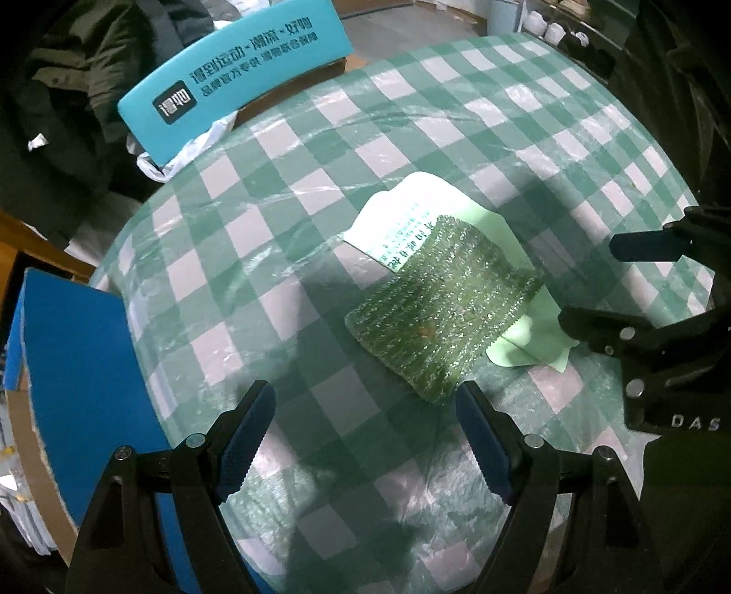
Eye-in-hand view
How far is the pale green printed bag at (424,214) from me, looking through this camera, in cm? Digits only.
18.4

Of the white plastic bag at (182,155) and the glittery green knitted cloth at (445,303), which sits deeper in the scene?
white plastic bag

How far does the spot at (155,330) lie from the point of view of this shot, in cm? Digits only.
17.0

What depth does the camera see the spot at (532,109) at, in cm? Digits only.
19.1

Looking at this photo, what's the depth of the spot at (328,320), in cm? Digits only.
17.3

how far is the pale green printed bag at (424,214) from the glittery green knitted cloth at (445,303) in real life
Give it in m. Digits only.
0.068

